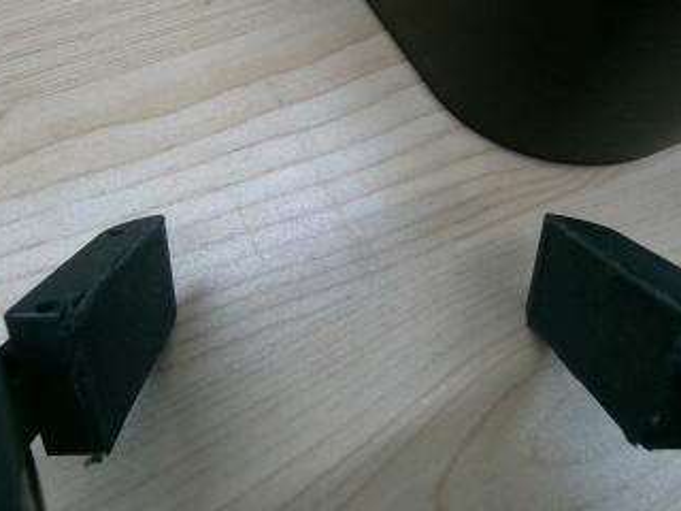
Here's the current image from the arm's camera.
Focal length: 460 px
[request] Where along the depth axis is the tin at [594, 73], counting from the camera? Answer in a sentence.
[reply] Relative to the camera, the tin at [594, 73] sits at a depth of 92 mm.
[request] Order the point at [643, 356] and the point at [452, 54] by distance to the camera: which is closest? Answer in a sentence.
[reply] Checking the point at [643, 356] against the point at [452, 54], the one with less depth is the point at [643, 356].
[request] Could you estimate how far the point at [499, 284] is from the camera? Answer in a sentence.
[reply] The point at [499, 284] lies at roughly 106 mm from the camera.
[request] From this vantage point, how far off is the point at [486, 309]? Answer in a sentence.
[reply] From the lens, the point at [486, 309] is about 103 mm away.
[request] At what distance from the camera does the point at [496, 352] appear? Answer in a sentence.
[reply] The estimated depth of the point at [496, 352] from the camera is 100 mm.
[request] How far back from the lens is the point at [443, 239]? Answer in a sentence.
[reply] The distance between the lens and the point at [443, 239] is 110 mm.
[request] Please report the distance between the lens and the point at [669, 111]. Answer in a sentence.
[reply] The point at [669, 111] appears at a camera distance of 103 mm.
[request] How much is the distance from the tin at [594, 73] to the point at [499, 284]? Reply in plain English.
[reply] Straight-line distance, the tin at [594, 73] to the point at [499, 284]: 47 mm.
